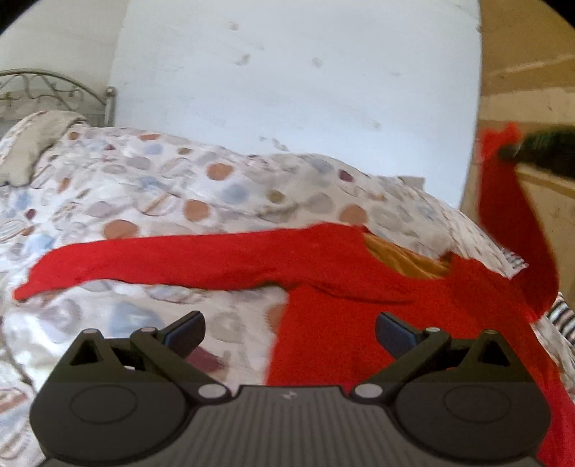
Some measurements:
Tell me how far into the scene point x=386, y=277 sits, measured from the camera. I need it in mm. 336 millimeters
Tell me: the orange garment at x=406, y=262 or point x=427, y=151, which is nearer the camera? the orange garment at x=406, y=262
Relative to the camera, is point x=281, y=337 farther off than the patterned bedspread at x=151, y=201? no
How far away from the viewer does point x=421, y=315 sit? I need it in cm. 27.5 centimeters
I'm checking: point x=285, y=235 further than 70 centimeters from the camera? no
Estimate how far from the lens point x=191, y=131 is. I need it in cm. 135.0 centimeters
